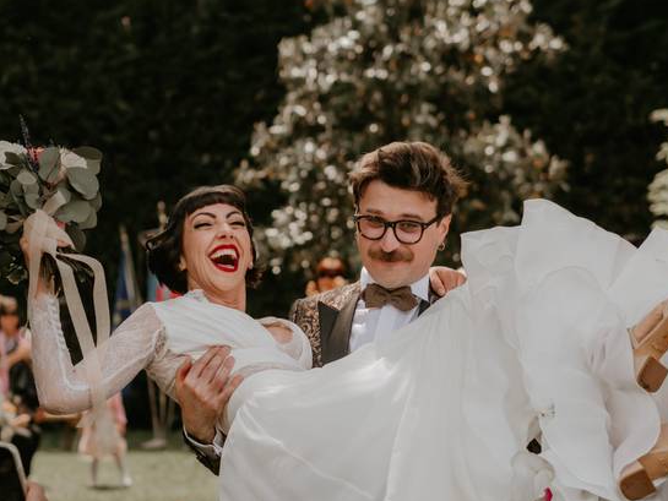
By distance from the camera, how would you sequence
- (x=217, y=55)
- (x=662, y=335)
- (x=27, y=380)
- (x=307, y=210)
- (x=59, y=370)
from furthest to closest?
1. (x=217, y=55)
2. (x=307, y=210)
3. (x=27, y=380)
4. (x=59, y=370)
5. (x=662, y=335)

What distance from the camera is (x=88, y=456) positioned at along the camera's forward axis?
1343 cm

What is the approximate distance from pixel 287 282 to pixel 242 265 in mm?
13131

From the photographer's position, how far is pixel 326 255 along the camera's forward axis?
1525cm

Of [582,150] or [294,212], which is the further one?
[582,150]

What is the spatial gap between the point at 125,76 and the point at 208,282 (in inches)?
588

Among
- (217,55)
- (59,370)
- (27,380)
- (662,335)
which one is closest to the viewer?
(662,335)

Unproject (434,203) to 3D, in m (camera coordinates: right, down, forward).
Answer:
(0.32, -0.15, 4.11)

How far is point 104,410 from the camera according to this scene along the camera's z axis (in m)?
3.69

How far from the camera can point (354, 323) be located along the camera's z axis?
4273 millimetres

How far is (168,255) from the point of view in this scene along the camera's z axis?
421cm

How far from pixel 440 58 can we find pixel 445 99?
50 centimetres

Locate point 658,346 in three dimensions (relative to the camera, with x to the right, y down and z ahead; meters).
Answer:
(0.77, 0.23, 3.06)

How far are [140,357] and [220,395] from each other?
345mm

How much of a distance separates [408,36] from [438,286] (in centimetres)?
1142

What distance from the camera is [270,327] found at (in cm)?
429

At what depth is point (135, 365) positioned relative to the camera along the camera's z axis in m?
3.81

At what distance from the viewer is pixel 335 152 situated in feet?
49.8

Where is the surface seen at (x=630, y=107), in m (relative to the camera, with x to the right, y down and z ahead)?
(4.36, -2.11, 18.95)

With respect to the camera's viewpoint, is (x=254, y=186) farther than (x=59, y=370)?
Yes

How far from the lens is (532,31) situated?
52.6 ft

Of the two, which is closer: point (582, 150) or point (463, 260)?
point (463, 260)

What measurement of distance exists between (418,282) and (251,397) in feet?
3.10
